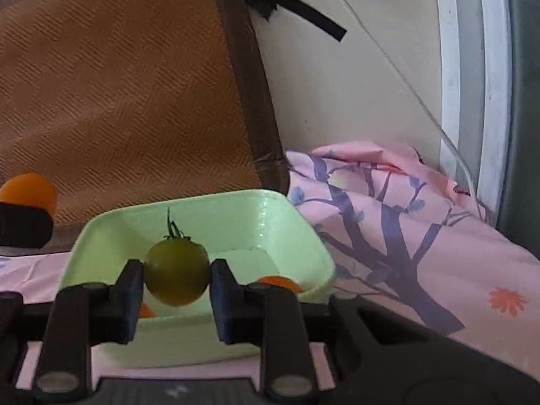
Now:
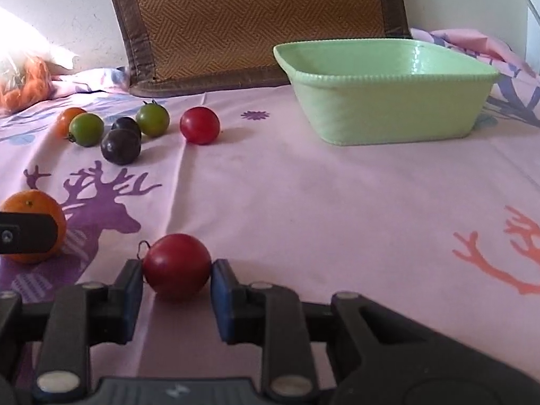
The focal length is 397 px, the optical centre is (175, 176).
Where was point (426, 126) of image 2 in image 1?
[222, 350]
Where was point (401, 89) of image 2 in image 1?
[169, 329]
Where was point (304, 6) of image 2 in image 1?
[156, 142]
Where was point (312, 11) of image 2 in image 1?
[166, 147]
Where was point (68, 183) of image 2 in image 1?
out of view
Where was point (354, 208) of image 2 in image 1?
out of view
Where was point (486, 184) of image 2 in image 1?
out of view
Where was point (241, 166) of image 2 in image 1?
hidden
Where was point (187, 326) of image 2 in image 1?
out of view
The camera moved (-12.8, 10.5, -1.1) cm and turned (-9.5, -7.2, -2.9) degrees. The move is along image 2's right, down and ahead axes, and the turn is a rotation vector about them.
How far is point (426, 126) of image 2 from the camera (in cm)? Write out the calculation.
In image 1: (222, 350)
Lens distortion: too large to triangulate
Depth by eye ≈ 24.2 cm
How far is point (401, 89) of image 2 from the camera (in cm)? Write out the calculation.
In image 1: (169, 329)
Lens distortion: too large to triangulate
Depth by eye ≈ 22.4 cm
